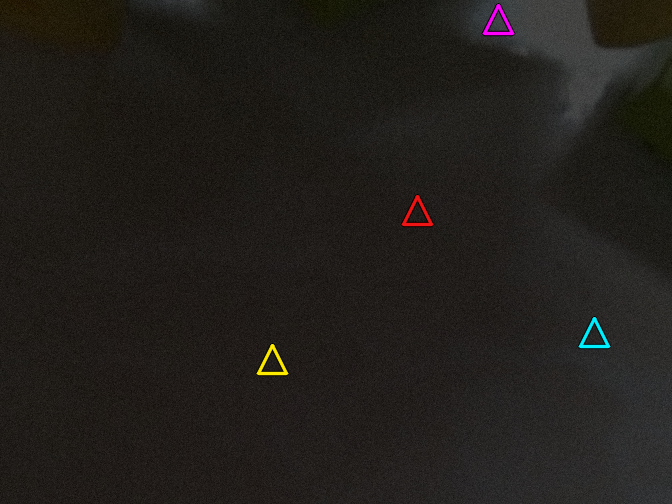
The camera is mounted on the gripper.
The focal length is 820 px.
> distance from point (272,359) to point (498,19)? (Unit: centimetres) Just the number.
5
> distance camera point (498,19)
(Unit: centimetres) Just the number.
11
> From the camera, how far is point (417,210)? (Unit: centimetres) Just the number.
10
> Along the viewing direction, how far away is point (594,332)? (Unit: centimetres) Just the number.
10
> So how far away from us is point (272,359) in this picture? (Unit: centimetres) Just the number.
9
